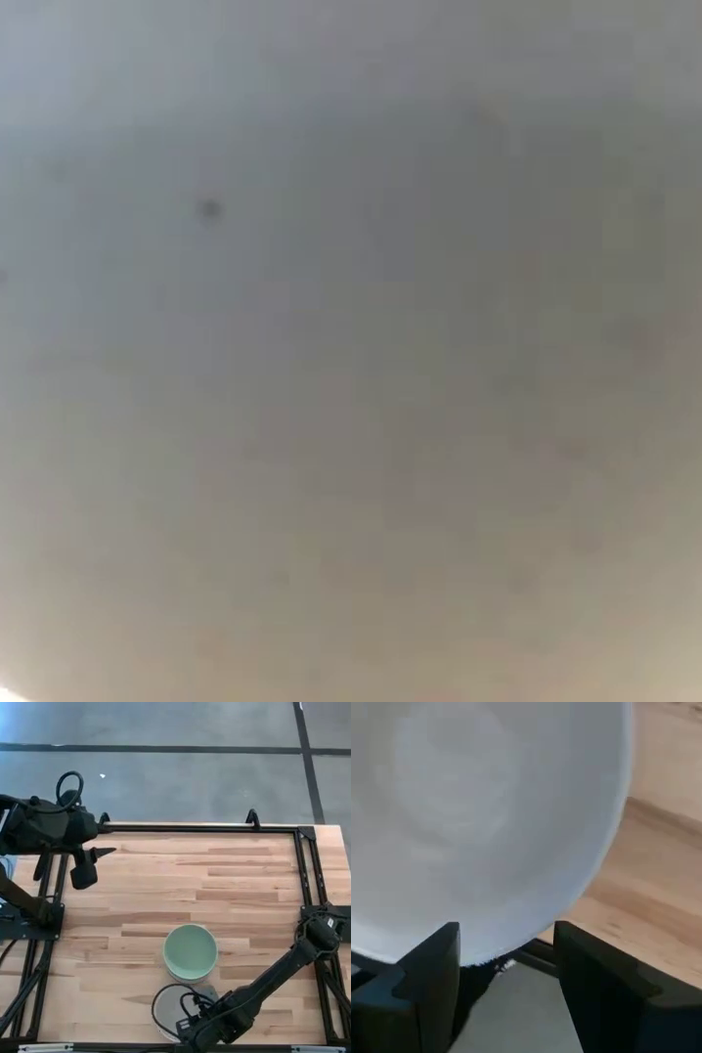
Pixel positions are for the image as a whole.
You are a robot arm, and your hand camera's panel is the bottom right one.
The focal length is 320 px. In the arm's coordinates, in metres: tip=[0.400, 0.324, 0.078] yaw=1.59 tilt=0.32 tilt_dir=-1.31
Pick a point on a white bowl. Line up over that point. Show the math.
White bowl: pixel (416, 820)
Where the gripper would land: (525, 899)
Gap right in the picture ≈ -0.072 m
Gap up in the picture ≈ 0.017 m
Picture right, in the arm's axes = (cos(yaw), sin(yaw)) = (cos(1.59), sin(1.59)) = (-0.019, 1.000)
Picture up, in the arm's axes = (-sin(yaw), cos(yaw)) = (-1.000, -0.019)
Move = gap right · picture right + gap up · picture up = -0.072 · (-0.019, 1.000) + 0.017 · (-1.000, -0.019) = (-0.016, -0.072) m
New position = tip + move = (0.400, 0.324) + (-0.016, -0.072) = (0.384, 0.252) m
Length of the move = √((-0.016)² + (-0.072)²) = 0.074 m
Lined up before moving (within 0.02 m)? 0.074 ≥ 0.02, so no
